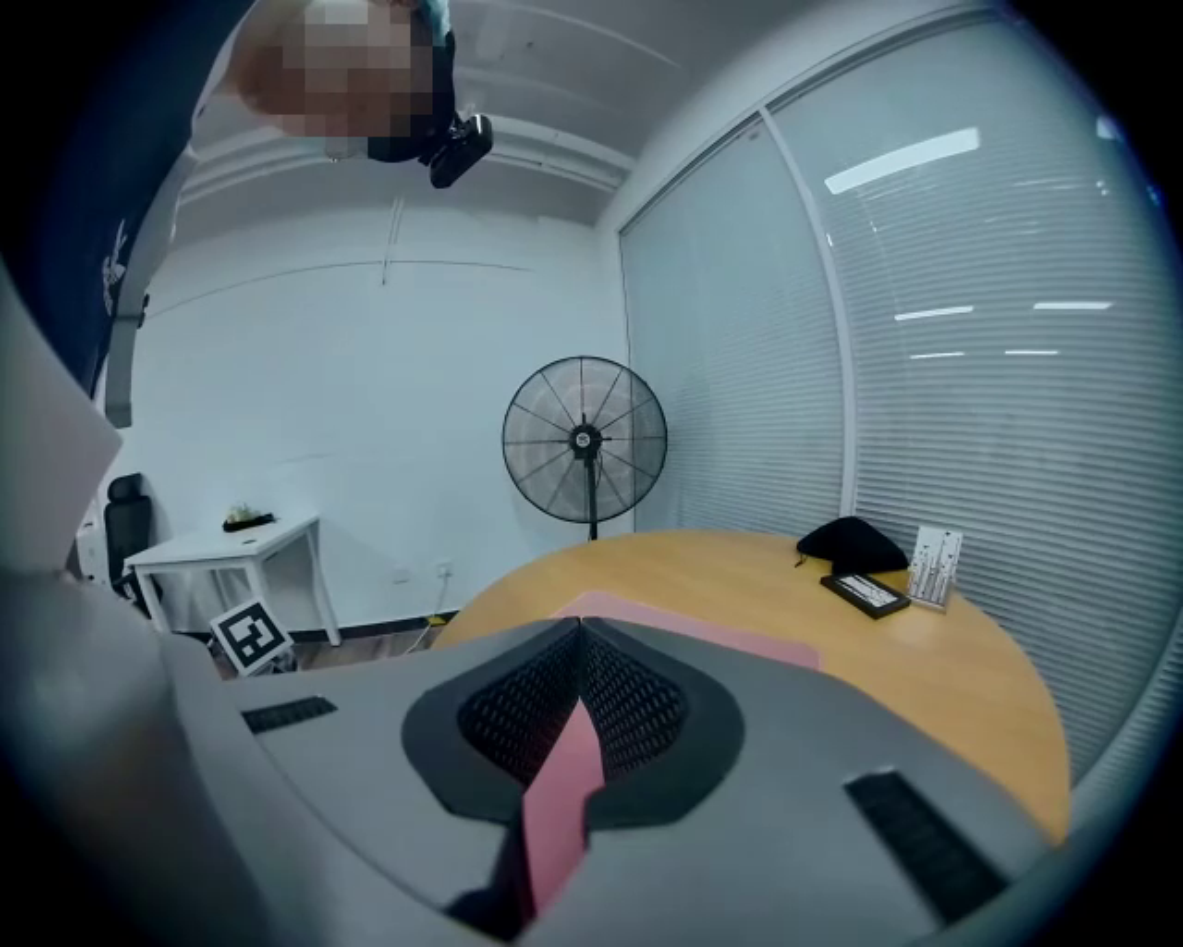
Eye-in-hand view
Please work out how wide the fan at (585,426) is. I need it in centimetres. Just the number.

72

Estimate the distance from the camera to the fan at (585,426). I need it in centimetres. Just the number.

123

